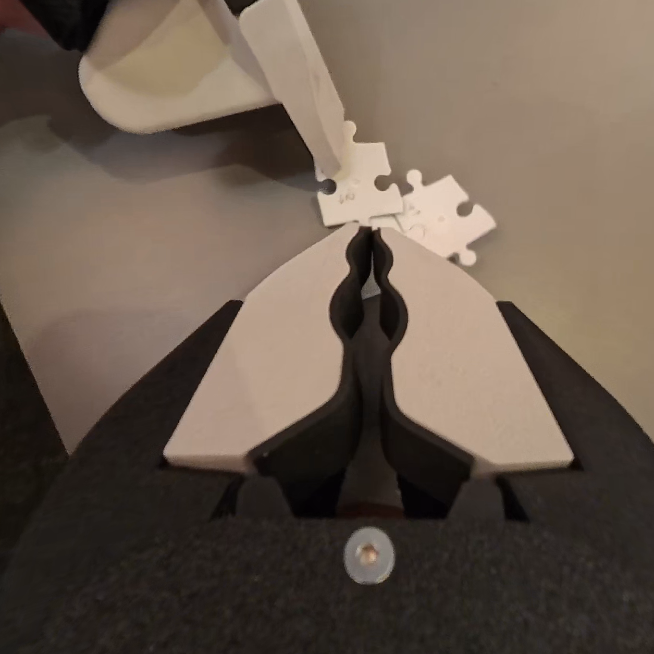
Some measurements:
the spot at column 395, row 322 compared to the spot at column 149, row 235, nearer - The spot at column 395, row 322.
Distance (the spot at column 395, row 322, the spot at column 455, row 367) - 0.02m.
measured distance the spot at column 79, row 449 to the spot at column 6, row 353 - 0.18m.
